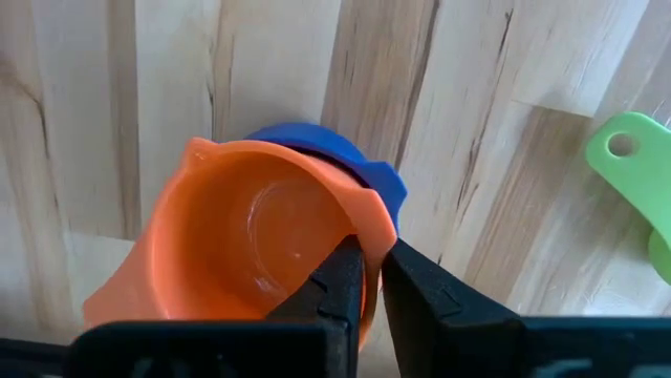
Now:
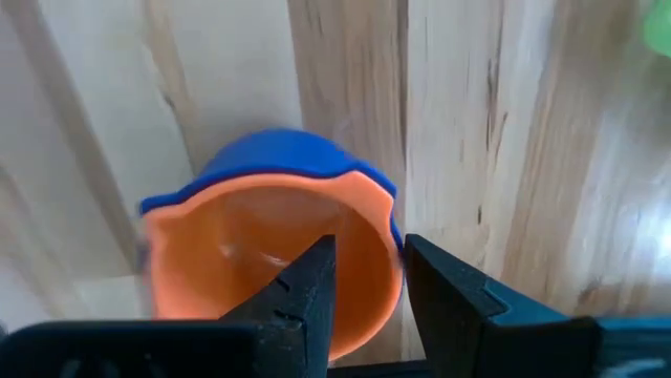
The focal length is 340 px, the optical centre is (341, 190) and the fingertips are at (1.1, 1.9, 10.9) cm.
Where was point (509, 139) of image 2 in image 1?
[475, 205]
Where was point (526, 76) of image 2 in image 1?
[499, 159]
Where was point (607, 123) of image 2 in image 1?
[554, 210]
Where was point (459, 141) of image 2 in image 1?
[437, 195]
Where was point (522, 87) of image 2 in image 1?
[494, 167]
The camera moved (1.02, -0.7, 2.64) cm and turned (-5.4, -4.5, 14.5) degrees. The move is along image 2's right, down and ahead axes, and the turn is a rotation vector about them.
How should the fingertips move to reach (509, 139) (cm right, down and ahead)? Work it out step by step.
Match in image 1: (475, 205)
Lens distortion: small
With the camera's turn undone = (475, 205) rotated by (5.4, 4.5, -14.5) degrees = (503, 134)
Shift in x = 503 - 509 = -6 px, too small to triangulate
Estimated depth ≈ 15.3 cm
Right of the camera = (x - centre x) * depth / focal length = (509 - 341) * 15.3 / 340 = 7.6 cm
Down from the camera = (y - centre y) * depth / focal length = (139 - 190) * 15.3 / 340 = -2.3 cm
From the fingertips = (right, down, depth) - fingertips = (7.6, -2.3, 15.3) - (1.1, 1.9, 10.9) = (6.5, -4.2, 4.4) cm
Is that point where the fingertips would close? no
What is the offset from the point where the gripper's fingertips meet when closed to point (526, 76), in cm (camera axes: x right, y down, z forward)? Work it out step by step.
Match in image 1: (499, 159)
Lens distortion: small
With the camera's turn undone = (499, 159) rotated by (5.4, 4.5, -14.5) degrees = (518, 80)
Shift in x = 518 - 526 = -8 px, too small to triangulate
Estimated depth ≈ 14.0 cm
Right of the camera = (x - centre x) * depth / focal length = (526 - 341) * 14.0 / 340 = 7.6 cm
Down from the camera = (y - centre y) * depth / focal length = (76 - 190) * 14.0 / 340 = -4.7 cm
From the fingertips = (right, down, depth) - fingertips = (7.6, -4.7, 14.0) - (1.1, 1.9, 10.9) = (6.5, -6.6, 3.1) cm
Is that point where the fingertips would close? no
